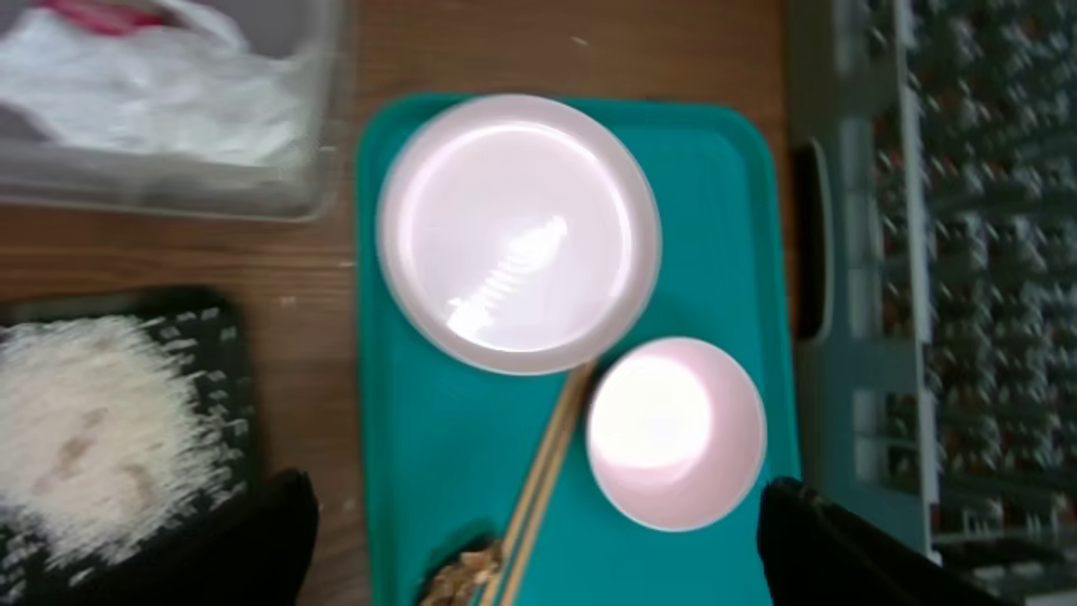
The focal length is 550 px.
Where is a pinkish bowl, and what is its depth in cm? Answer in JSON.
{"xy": [675, 419], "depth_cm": 39.0}
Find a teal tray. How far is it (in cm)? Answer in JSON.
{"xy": [455, 418], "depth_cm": 35.9}
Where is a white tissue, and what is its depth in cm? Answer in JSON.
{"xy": [165, 91], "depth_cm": 30.8}
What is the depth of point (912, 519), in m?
0.332
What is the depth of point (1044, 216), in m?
0.467
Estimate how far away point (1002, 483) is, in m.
0.440
